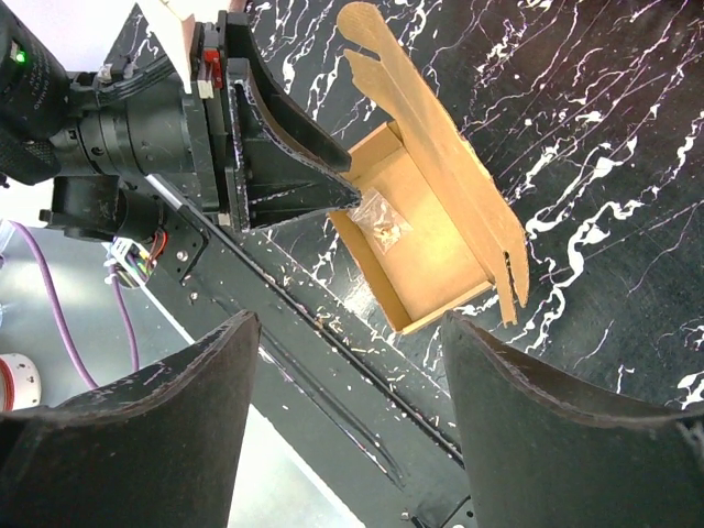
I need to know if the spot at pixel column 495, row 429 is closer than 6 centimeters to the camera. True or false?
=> False
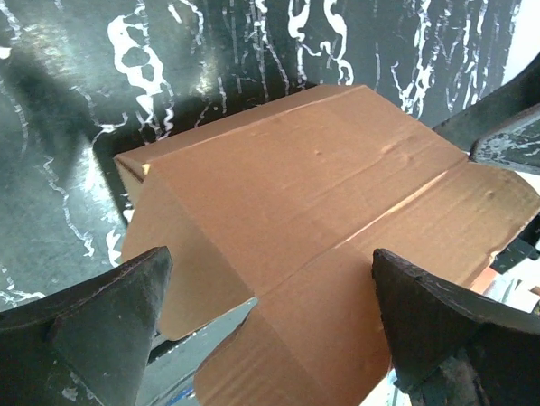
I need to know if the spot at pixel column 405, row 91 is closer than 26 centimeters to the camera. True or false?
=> False
